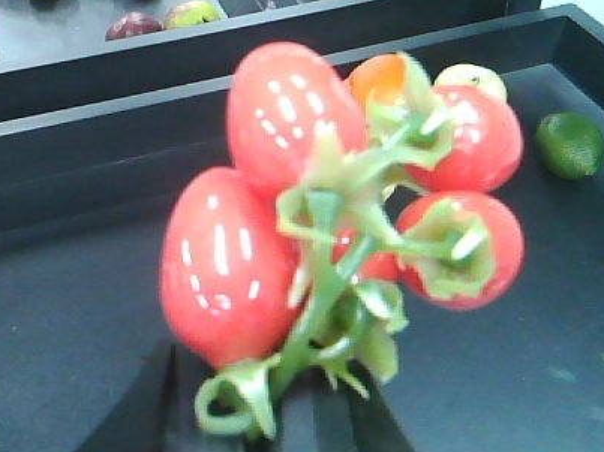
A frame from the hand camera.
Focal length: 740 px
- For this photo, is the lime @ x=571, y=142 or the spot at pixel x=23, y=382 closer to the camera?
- The spot at pixel x=23, y=382, I think.
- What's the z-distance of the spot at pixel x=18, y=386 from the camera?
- It's roughly 65.1 cm from the lens.
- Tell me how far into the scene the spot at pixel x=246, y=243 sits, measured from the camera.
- 10.4 cm or so.
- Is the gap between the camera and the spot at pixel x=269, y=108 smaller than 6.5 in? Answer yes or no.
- yes
